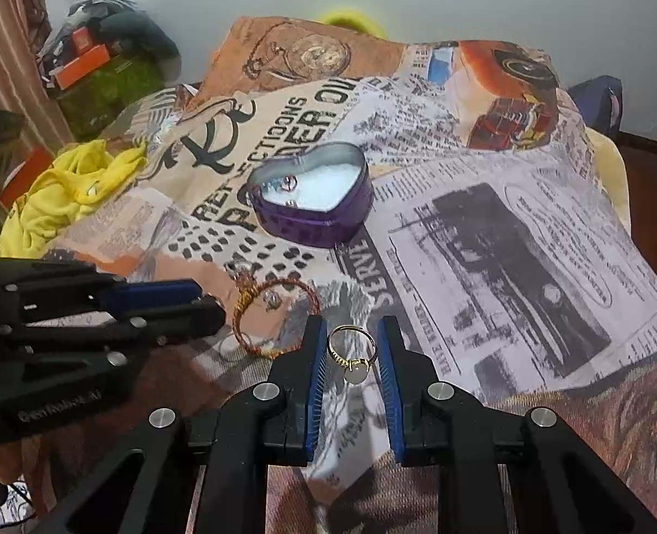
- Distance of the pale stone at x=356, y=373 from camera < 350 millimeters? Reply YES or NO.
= YES
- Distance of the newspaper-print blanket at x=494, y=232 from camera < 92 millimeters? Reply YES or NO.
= NO
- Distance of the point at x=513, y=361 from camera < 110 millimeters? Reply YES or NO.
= NO
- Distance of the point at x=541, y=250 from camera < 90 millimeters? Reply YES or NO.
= NO
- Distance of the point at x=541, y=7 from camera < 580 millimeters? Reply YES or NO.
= NO
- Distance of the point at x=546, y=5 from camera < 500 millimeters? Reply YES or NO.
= NO
